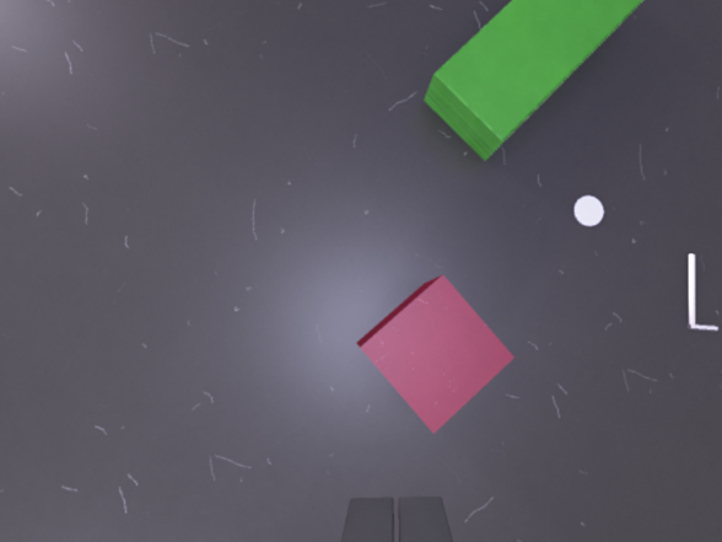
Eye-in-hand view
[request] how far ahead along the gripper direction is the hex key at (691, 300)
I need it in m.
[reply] about 0.229 m
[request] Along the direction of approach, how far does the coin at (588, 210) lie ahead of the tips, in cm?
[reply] about 24.3 cm
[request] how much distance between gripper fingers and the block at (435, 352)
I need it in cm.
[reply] about 15.1 cm
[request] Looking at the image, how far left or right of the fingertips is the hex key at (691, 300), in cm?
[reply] right by 20.6 cm
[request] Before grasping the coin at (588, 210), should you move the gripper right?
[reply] yes
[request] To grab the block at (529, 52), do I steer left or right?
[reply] right
